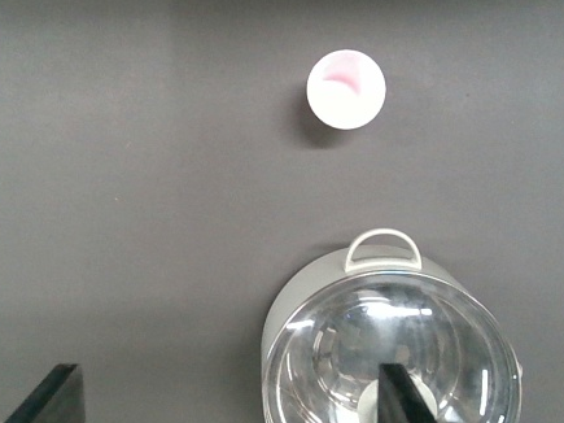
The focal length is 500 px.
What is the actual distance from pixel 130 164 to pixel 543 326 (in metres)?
0.525

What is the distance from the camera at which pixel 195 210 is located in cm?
58.8

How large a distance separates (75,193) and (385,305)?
38.3 centimetres

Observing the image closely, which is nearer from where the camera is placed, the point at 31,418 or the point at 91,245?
the point at 31,418

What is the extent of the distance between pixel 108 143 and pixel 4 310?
244mm

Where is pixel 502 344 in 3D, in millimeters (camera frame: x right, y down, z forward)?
(208, 126, 488)

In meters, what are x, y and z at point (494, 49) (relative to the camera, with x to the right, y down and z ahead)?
(0.240, -0.183, 0.576)

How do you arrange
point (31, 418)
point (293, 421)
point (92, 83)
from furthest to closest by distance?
point (92, 83) > point (293, 421) > point (31, 418)

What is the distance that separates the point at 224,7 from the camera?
0.565 meters

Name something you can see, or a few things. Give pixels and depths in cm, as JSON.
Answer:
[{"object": "pink cup", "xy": [348, 90], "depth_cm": 55.6}, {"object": "grey pot", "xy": [354, 339], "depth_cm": 58.8}]

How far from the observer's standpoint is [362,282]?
48.2 cm

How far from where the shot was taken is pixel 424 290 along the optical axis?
1.599 feet

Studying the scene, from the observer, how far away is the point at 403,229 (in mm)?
595

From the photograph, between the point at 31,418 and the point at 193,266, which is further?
the point at 193,266

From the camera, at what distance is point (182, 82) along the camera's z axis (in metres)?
0.572

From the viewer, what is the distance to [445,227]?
59.6 cm

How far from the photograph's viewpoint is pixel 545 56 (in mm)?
578

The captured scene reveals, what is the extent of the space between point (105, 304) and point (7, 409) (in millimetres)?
188
